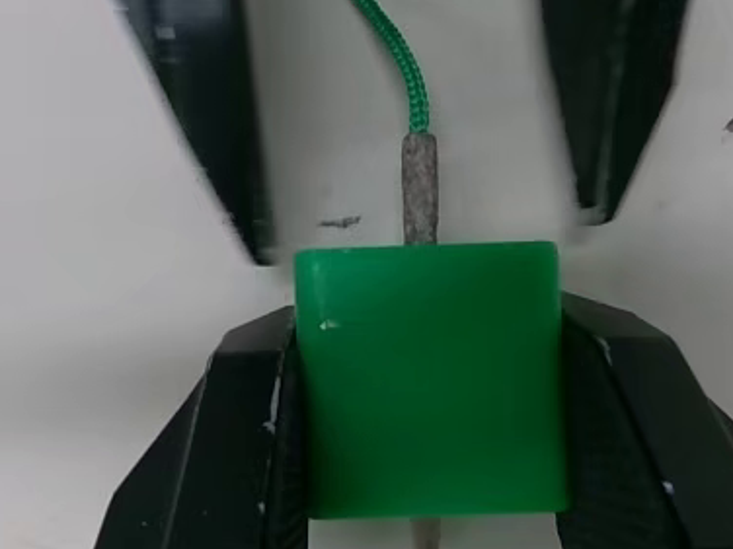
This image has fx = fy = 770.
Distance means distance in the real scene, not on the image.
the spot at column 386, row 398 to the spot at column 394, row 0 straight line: 64 mm
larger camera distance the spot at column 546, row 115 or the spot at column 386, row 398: the spot at column 546, row 115
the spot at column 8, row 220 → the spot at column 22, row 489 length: 39 mm
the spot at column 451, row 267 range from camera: 82 mm
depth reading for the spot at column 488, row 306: 81 mm
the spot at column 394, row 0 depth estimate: 115 mm
